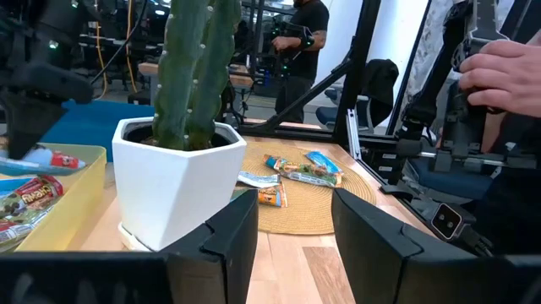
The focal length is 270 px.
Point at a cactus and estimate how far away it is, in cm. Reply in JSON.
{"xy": [204, 20], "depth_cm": 24.5}
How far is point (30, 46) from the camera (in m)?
0.289
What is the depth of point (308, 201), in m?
0.497
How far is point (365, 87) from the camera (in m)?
2.610
